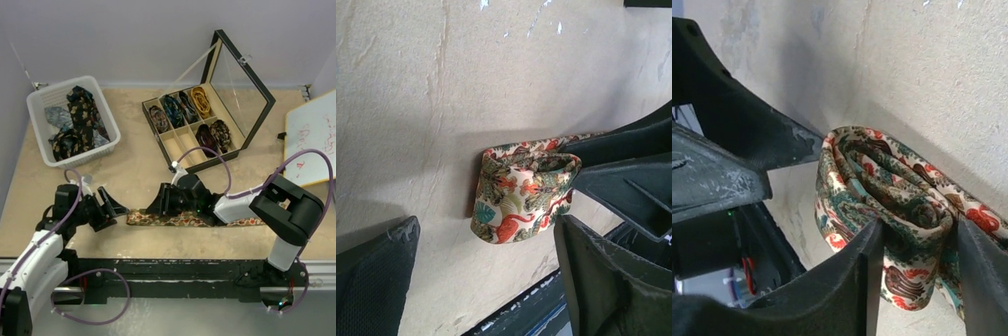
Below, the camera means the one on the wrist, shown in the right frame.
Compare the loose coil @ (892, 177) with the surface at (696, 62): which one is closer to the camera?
The loose coil @ (892, 177)
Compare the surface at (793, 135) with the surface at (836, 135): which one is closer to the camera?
The surface at (836, 135)
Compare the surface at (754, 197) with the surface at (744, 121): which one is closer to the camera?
The surface at (754, 197)
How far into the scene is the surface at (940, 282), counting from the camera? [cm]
~16.7 centimeters
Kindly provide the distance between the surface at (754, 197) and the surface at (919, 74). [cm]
~8.8 centimeters
